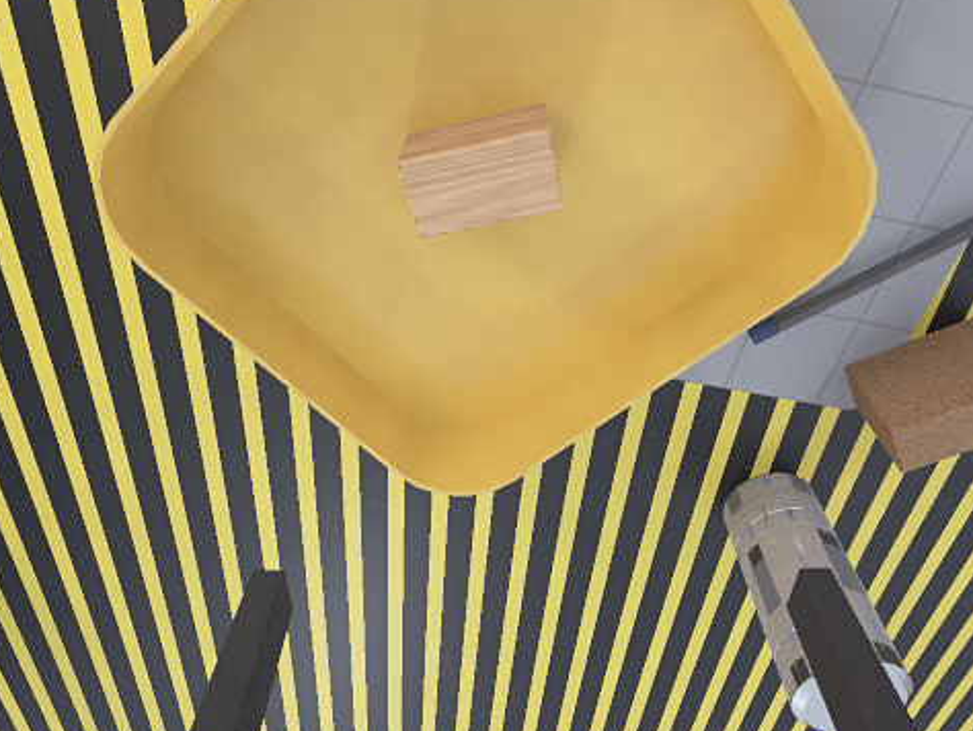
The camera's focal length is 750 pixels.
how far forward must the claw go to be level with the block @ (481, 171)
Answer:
Roughly 0.185 meters
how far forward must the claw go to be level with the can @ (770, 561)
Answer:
Roughly 0.163 meters
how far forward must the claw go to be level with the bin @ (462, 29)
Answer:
Roughly 0.226 meters
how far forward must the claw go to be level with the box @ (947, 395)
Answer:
Roughly 0.179 meters
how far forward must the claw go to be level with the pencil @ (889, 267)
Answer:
Roughly 0.219 meters
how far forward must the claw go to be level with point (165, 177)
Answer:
Roughly 0.226 meters
